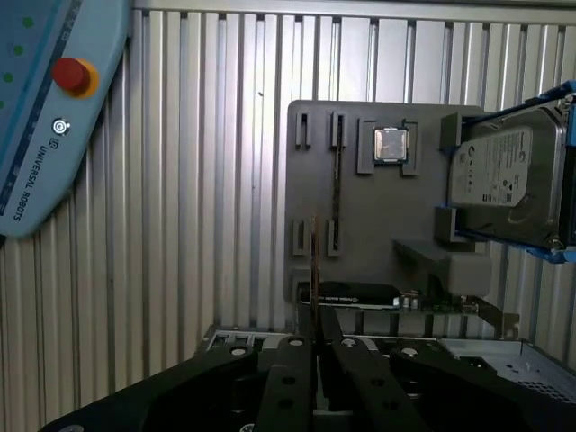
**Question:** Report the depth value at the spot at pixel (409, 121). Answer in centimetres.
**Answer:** about 35.6 centimetres

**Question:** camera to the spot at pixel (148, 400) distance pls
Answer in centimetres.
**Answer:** about 8.0 centimetres

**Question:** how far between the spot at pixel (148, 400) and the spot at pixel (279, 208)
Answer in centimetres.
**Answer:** about 30.6 centimetres

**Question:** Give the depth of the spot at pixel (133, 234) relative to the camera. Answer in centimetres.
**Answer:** about 38.1 centimetres

